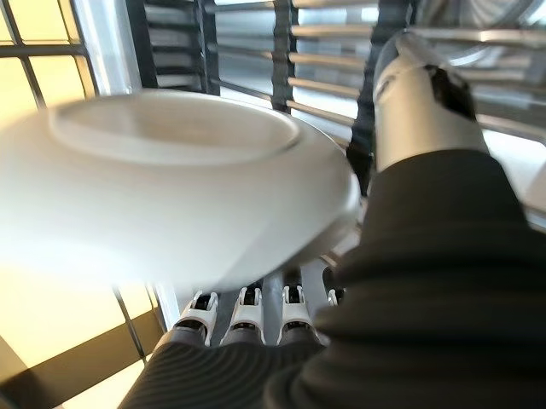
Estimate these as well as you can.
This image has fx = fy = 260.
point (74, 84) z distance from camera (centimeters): 30.9
